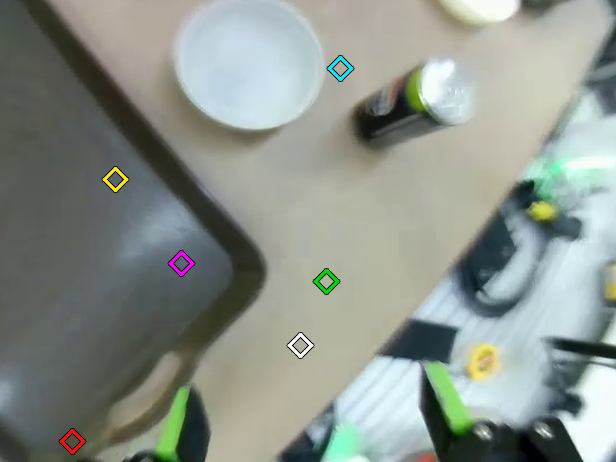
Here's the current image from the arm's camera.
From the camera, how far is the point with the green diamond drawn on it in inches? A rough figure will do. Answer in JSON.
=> {"result_in": 13}
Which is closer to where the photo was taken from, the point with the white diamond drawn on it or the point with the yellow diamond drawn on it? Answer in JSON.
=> {"result": "point with the yellow diamond drawn on it"}
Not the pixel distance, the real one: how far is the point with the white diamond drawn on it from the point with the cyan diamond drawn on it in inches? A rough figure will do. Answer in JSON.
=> {"result_in": 9}
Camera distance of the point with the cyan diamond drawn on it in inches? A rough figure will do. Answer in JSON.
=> {"result_in": 13}
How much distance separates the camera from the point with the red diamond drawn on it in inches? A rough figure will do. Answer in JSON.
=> {"result_in": 10}
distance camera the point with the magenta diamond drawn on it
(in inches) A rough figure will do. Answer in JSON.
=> {"result_in": 12}
